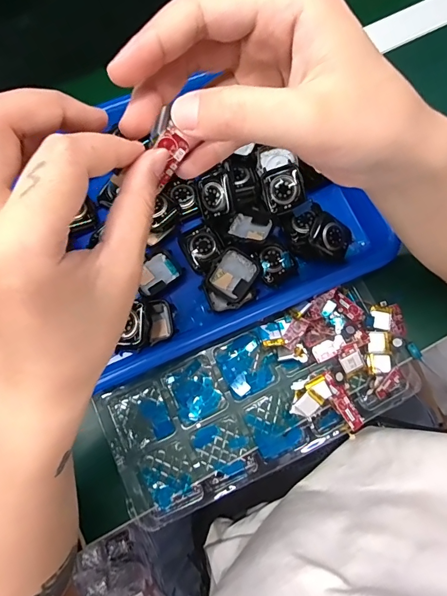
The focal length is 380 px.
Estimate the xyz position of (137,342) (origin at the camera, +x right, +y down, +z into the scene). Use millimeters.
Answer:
(-72, 37, 320)

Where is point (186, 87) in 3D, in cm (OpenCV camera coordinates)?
(-1.7, -9.8, 17.8)

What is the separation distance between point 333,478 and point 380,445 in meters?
0.05

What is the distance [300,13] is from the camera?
0.466ft

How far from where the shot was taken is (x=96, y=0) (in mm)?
874

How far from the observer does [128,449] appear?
0.33 meters

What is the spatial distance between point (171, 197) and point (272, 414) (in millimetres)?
213

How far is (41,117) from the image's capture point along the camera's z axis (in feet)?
0.45

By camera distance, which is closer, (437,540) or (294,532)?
(437,540)

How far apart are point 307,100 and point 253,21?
0.04m

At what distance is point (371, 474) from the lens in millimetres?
335

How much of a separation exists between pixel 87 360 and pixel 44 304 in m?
0.04

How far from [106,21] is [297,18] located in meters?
0.99

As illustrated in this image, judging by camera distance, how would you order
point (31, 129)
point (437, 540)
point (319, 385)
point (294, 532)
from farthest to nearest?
point (319, 385) > point (294, 532) > point (437, 540) > point (31, 129)

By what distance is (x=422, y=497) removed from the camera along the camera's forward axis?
0.28m

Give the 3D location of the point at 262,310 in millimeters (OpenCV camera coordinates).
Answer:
(34, 11, 341)

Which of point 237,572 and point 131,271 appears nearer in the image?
point 131,271

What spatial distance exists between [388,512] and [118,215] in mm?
284

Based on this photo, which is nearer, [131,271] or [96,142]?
[96,142]

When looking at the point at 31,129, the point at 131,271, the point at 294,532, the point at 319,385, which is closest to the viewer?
the point at 31,129

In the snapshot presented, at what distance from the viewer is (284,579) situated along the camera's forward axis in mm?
244

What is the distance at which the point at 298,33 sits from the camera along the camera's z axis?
14.6 cm

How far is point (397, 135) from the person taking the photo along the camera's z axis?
0.15m
